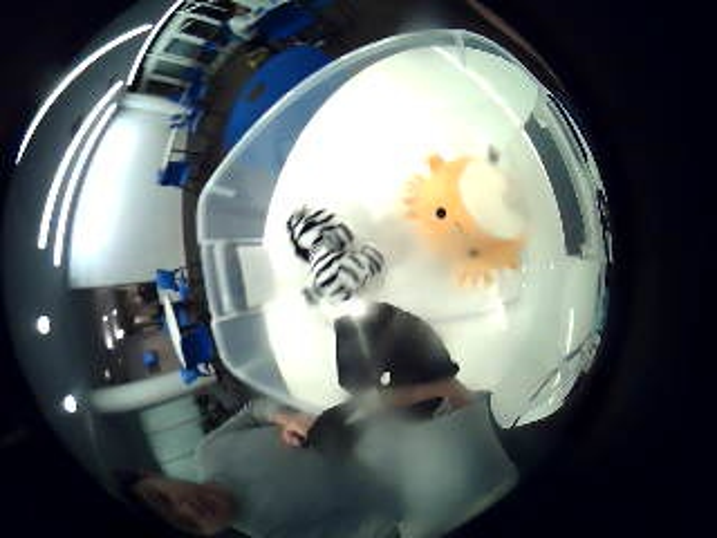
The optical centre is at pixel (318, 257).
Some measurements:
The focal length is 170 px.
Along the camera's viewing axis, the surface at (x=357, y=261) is 19.0 centimetres out.
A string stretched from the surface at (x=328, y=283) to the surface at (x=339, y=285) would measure 1.3 centimetres.
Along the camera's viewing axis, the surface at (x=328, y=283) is 20.0 centimetres out.
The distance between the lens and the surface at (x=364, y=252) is 20.2 centimetres.
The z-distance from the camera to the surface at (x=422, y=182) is 19.2 centimetres.
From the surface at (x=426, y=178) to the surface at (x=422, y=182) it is 0.9 centimetres.
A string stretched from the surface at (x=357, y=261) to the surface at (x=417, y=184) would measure 13.0 centimetres.
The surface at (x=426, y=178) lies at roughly 18.8 centimetres from the camera.
